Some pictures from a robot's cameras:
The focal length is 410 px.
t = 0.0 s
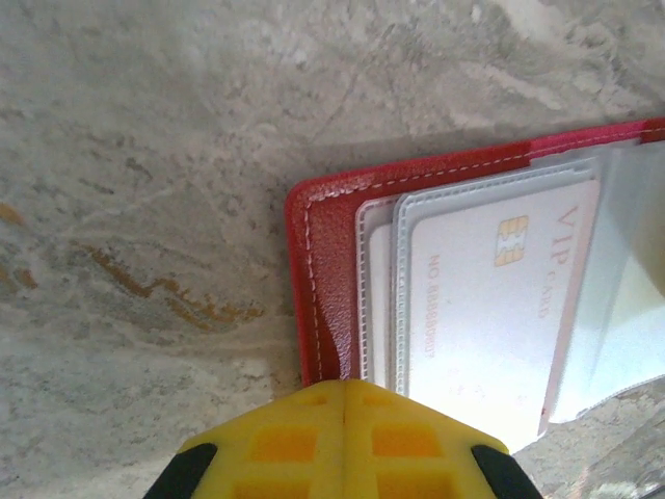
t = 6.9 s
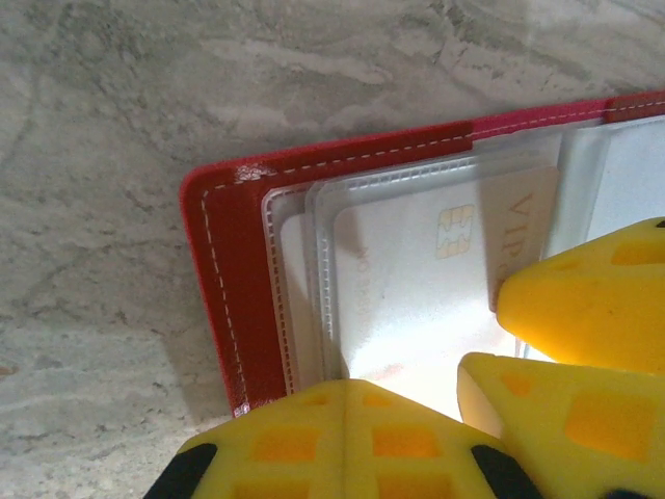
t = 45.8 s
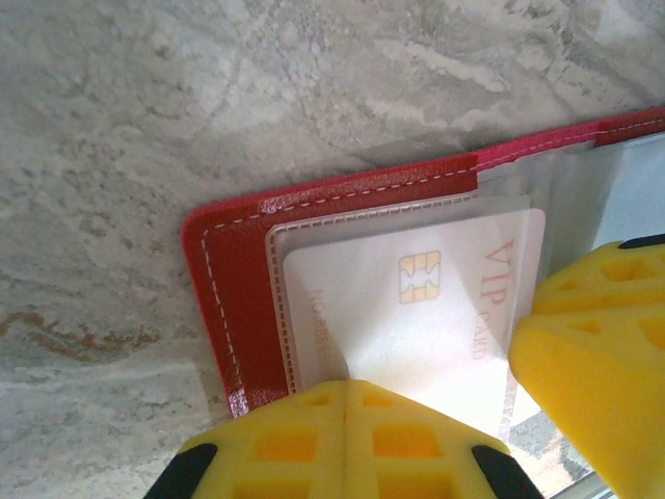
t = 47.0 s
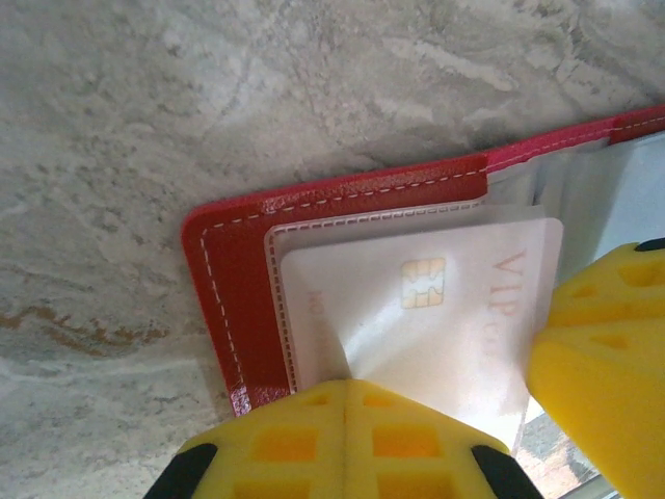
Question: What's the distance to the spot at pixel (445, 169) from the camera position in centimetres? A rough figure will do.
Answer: 8cm

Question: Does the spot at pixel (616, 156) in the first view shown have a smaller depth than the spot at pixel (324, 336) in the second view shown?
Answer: No

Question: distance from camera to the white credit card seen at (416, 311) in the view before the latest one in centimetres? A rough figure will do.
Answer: 9cm

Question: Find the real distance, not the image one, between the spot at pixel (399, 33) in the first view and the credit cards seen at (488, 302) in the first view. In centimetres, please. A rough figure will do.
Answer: 7cm

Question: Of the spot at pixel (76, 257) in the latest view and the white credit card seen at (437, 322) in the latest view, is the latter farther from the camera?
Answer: Yes

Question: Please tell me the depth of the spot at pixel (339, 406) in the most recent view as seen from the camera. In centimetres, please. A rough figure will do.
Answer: 8cm

